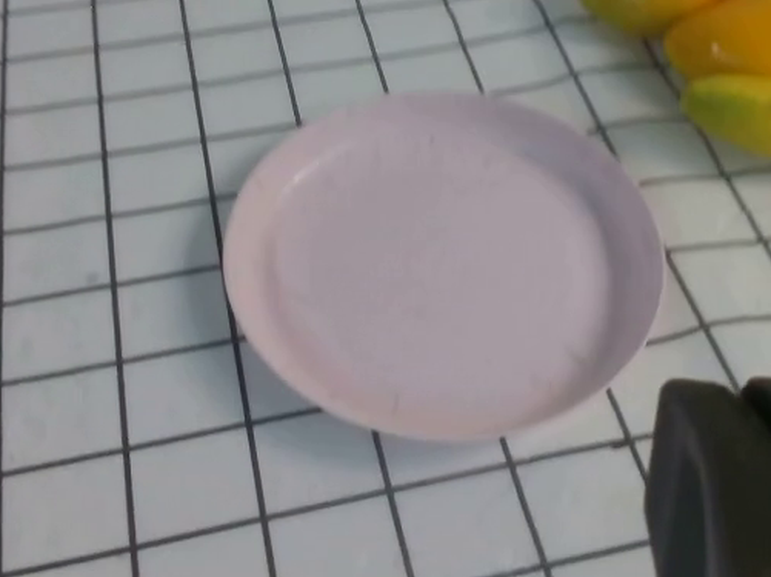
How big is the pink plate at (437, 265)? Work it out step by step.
Physical size ≈ 18.3 cm
Opposite edges: (223, 266), (662, 266)
Apparent size = 662 − 223 = 439 px
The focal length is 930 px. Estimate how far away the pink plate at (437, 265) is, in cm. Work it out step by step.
Distance from the camera = focal length × physical size ÷ apparent size = 930 × 18.3 ÷ 439 = 38.8 cm
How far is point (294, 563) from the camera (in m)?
0.34
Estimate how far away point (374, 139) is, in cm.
44.1
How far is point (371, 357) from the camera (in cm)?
37.9
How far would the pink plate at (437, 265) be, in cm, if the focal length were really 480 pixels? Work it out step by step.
Distance from the camera = focal length × physical size ÷ apparent size = 480 × 18.3 ÷ 439 = 20.0 cm
